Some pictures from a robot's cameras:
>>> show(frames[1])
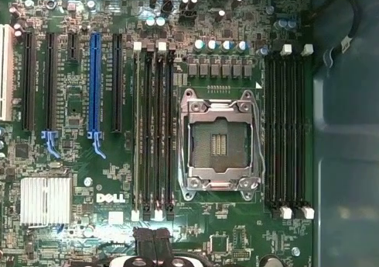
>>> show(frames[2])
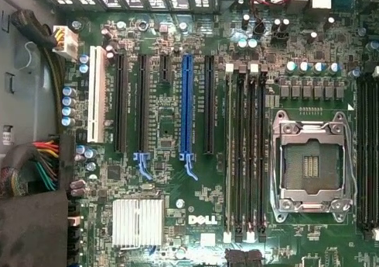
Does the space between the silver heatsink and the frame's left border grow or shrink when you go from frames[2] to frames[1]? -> shrink
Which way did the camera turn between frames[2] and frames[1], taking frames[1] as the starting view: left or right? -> left
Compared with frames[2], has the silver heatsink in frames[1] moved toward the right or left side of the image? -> left
